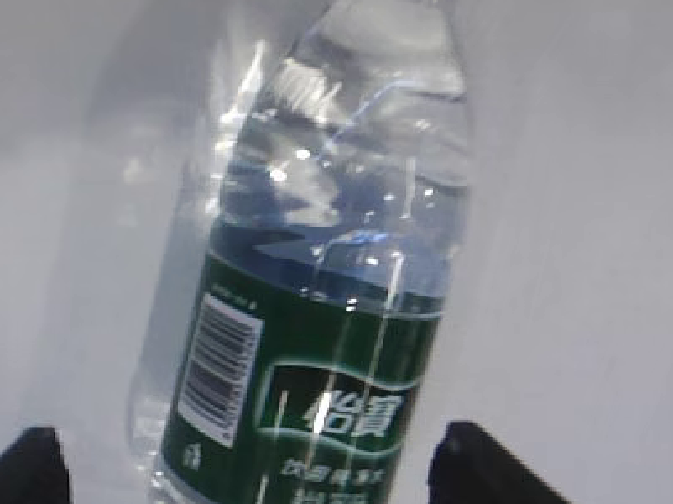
Q1. The bottle at column 336, row 232 is the target. How far do I shift sideways and vertically to align, in millimeters?
A1. Right by 21mm; up by 7mm.

Q2. How much does the wrist need to advance for the fingertips to be even with the bottle at column 336, row 232, in millimeters?
A2. About 69mm.

